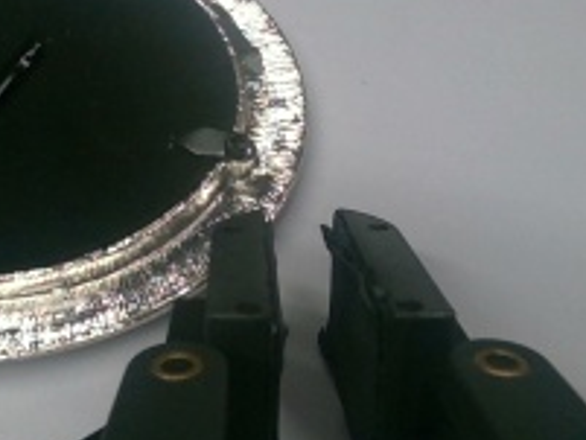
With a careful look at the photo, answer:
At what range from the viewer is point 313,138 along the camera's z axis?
0.14 metres

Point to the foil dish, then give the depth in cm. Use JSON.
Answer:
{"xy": [269, 120], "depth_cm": 11.6}

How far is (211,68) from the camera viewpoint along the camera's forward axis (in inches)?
4.83

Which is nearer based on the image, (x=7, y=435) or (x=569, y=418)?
(x=569, y=418)

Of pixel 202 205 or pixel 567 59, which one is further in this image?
pixel 567 59

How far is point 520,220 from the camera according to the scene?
0.13 metres

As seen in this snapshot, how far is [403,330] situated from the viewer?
72mm

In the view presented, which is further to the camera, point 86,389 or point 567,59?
point 567,59

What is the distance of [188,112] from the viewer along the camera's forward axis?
114 millimetres

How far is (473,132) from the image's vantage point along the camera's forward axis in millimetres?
140

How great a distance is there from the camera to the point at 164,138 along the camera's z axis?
0.359 ft

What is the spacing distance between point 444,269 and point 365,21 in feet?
0.22

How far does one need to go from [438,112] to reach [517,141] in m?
0.02

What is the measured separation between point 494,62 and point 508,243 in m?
0.05

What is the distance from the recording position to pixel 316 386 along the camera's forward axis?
110mm

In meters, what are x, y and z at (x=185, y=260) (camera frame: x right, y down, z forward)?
(-0.017, 0.006, 0.096)

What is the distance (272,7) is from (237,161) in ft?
0.22

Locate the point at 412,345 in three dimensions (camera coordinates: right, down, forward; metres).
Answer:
(0.013, 0.014, 0.072)
